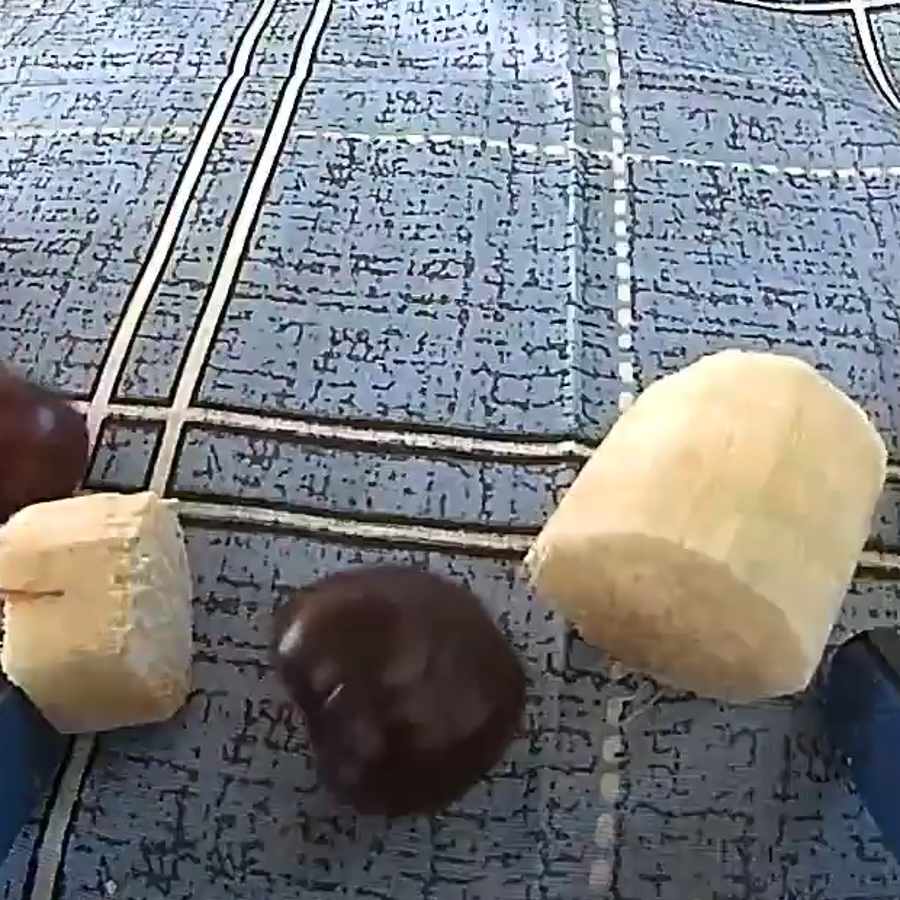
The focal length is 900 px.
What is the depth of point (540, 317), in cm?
14.7
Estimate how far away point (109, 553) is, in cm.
9.6
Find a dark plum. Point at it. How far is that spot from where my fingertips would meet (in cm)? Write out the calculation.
Where the fingertips would meet: pixel (452, 608), depth ≈ 13.1 cm
Dark plum: pixel (399, 688), depth ≈ 9.4 cm
Ahead = object depth - fingertip depth = 9.4 - 13.1 = -3.7 cm
Right of the fingertips ≈ -0.6 cm
Down from the fingertips ≈ 0.0 cm
Distance = √(ahead² + right² + down²) = √((-3.7)² + (-0.6)² + 0.0²) = 3.7 cm
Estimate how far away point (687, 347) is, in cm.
14.3
